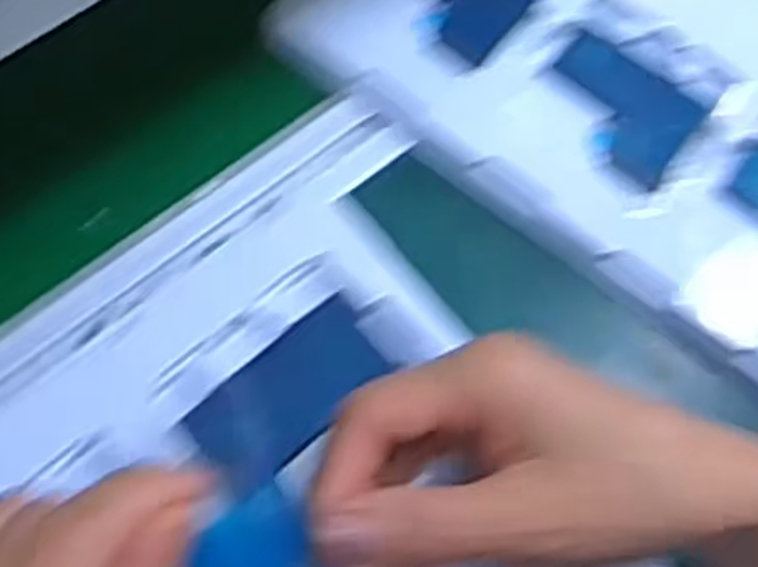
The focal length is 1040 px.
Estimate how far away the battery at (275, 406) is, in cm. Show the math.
Endpoints: (202, 460), (359, 311)
Real size ~ 8.0 cm
Size in pixels = sqrt((359 - 202)**2 + (460 - 311)**2) = 216 px
Distance from the camera = focal length * real size / size in pixels = 1040 * 8.0 / 216 = 38.5 cm
